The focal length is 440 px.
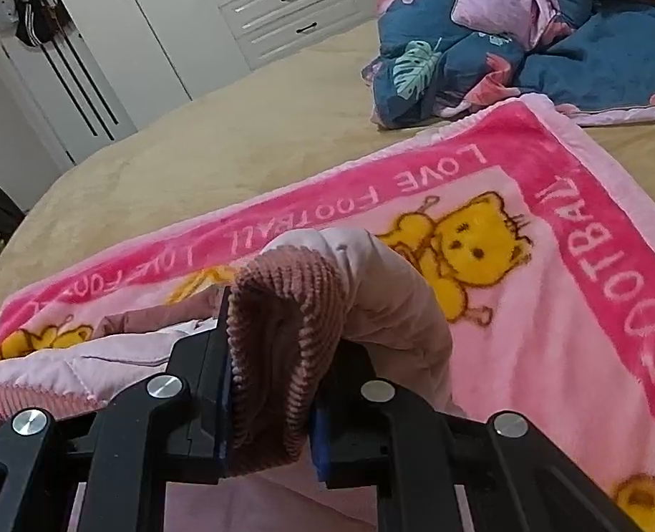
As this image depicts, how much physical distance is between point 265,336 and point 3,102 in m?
3.596

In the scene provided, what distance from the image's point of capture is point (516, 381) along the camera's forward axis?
0.324m

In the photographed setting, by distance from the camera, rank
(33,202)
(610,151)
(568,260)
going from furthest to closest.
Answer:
(33,202) → (610,151) → (568,260)

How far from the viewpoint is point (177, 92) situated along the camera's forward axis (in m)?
2.347

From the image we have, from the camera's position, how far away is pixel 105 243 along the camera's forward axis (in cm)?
85.0

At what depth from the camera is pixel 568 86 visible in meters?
0.556

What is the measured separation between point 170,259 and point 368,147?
1.240ft

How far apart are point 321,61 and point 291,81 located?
12.6 cm

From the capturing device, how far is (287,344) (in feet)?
0.282

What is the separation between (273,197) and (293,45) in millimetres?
1988

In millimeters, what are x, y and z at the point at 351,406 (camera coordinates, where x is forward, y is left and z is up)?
(83, -5, -28)

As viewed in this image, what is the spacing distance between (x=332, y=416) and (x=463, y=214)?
0.451 meters

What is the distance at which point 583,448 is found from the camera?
258mm

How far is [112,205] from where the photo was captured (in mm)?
1022

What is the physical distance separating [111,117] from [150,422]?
3.455 m

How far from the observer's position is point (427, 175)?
0.590m

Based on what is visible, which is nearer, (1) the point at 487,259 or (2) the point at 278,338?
(2) the point at 278,338

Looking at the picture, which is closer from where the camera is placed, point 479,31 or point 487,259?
point 487,259

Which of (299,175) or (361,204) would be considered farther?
(299,175)

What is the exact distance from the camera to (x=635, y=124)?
0.489m

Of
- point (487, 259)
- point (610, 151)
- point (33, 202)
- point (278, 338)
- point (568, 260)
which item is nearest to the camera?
point (278, 338)

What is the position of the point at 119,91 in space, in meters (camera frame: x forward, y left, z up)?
(2.265, 1.241, 1.025)

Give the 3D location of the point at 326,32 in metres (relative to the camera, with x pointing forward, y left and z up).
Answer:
(2.294, -0.023, 1.341)
